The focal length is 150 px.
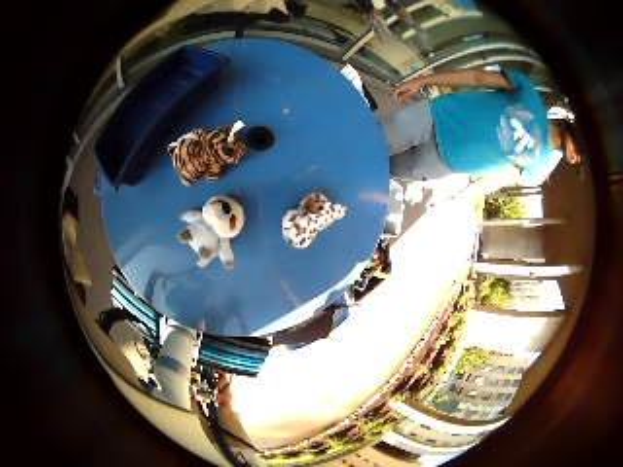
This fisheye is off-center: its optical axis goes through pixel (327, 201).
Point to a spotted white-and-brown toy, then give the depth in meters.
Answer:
(312, 218), 0.337 meters

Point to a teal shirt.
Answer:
(493, 121)

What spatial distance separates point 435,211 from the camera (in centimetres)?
280.6

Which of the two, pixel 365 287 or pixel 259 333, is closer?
pixel 259 333

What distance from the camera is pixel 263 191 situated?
1.143 feet

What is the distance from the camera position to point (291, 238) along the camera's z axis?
316 mm

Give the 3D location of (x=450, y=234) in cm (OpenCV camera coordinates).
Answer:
(366.4, 54.8, 340.9)

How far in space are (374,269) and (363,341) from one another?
1442 millimetres

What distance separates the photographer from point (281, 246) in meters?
0.369

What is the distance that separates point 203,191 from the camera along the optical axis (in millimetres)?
273

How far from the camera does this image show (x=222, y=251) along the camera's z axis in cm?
25.1

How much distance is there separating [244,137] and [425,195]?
3.017 metres

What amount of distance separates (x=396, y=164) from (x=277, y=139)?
66.9cm

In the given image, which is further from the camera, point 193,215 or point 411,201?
point 411,201

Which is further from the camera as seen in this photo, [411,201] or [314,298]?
[411,201]

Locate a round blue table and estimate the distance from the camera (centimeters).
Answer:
[322, 127], 43.7 centimeters

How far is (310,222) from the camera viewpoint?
328 millimetres

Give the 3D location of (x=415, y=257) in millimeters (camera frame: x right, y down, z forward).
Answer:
(1648, 766, 2344)

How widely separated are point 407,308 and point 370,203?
289.9 cm

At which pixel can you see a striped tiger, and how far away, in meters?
[205,152], 0.224 meters

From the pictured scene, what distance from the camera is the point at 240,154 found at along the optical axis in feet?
0.953
